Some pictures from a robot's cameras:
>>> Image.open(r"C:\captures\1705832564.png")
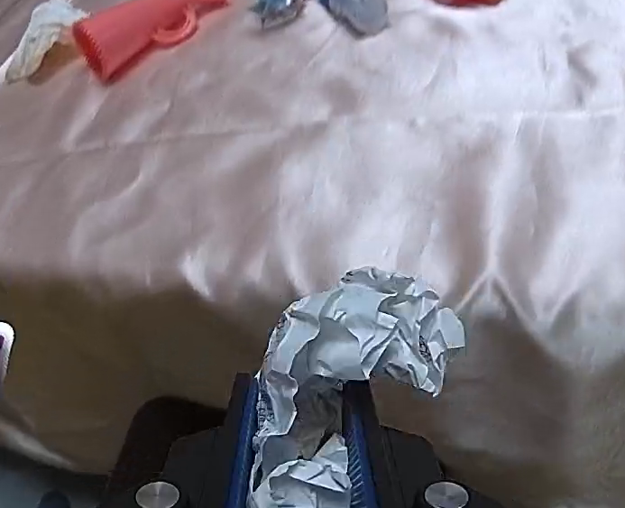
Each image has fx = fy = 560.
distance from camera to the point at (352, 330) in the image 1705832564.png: 0.104 m.
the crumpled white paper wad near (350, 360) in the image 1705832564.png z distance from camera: 0.102 m.
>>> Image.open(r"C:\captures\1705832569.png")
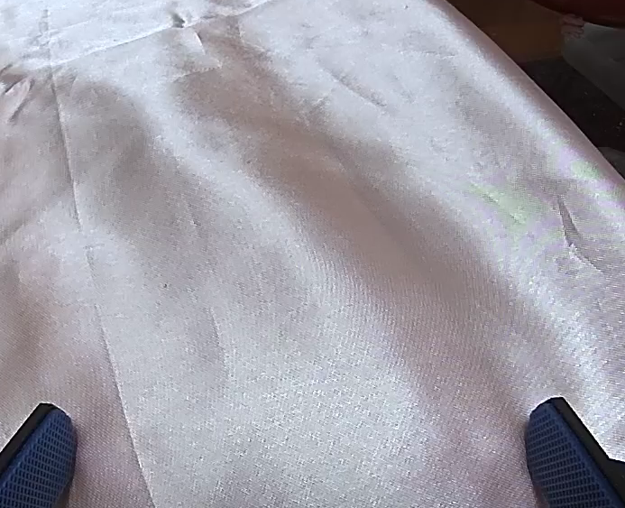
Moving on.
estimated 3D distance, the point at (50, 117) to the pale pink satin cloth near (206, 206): 0.072 m.
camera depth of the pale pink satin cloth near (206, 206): 0.141 m.
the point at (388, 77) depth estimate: 0.166 m.
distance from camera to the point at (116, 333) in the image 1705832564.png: 0.212 m.
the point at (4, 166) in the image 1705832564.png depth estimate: 0.250 m.
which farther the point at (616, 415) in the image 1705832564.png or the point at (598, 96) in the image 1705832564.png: The point at (598, 96) in the image 1705832564.png.
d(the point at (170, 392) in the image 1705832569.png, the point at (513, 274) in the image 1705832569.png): 0.082 m.
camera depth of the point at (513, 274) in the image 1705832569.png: 0.125 m.
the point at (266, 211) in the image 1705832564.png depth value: 0.193 m.
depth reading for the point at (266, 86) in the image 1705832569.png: 0.168 m.
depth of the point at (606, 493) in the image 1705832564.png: 0.216 m.
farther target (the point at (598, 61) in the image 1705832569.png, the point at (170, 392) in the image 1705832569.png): The point at (598, 61) in the image 1705832569.png.
